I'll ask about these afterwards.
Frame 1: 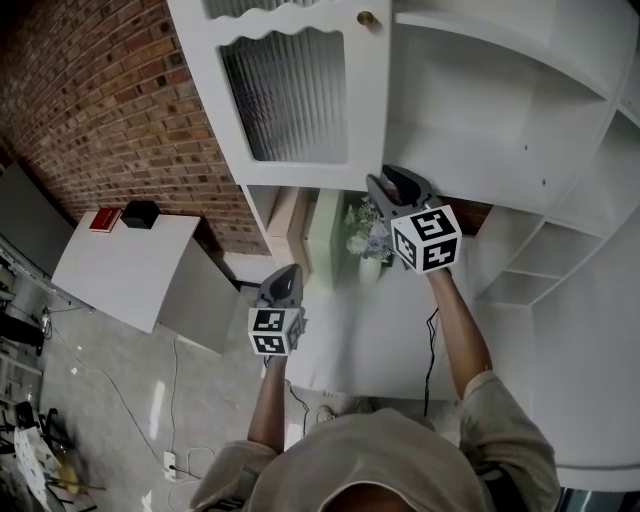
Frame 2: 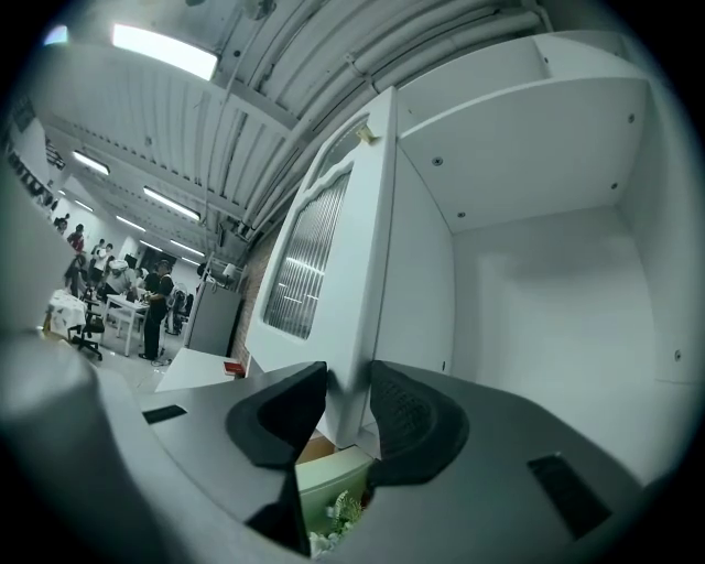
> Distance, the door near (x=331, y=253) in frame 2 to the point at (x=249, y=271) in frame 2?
2816 mm
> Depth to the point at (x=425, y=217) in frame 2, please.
211 mm
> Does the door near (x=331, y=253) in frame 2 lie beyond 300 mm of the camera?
no
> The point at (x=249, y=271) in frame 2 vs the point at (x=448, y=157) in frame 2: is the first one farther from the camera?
yes
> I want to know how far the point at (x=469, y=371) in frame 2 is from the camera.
231 mm
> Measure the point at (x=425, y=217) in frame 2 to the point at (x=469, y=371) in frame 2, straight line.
266 mm
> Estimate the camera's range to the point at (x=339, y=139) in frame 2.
398 mm
